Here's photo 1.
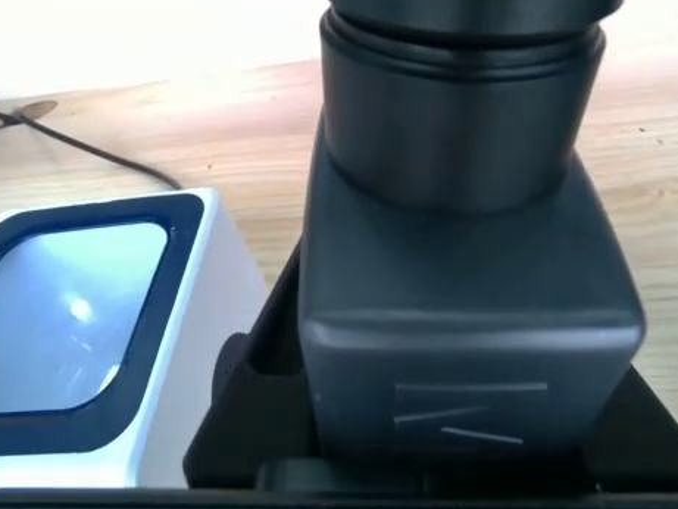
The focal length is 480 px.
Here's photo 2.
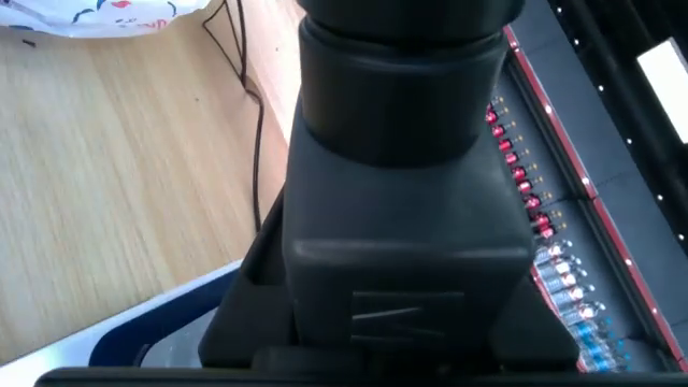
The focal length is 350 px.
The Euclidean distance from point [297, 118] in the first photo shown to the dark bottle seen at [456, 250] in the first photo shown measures three hundred twenty-seven millimetres.
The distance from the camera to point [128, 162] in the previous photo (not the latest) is three hundred sixty-two millimetres.
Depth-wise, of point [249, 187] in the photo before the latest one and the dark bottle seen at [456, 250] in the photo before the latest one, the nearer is the dark bottle seen at [456, 250] in the photo before the latest one.
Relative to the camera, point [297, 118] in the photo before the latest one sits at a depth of three hundred sixty-six millimetres.
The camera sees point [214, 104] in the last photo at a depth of three hundred sixty-two millimetres.
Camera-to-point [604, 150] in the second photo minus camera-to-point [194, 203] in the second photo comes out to one thousand five hundred fifty-two millimetres.
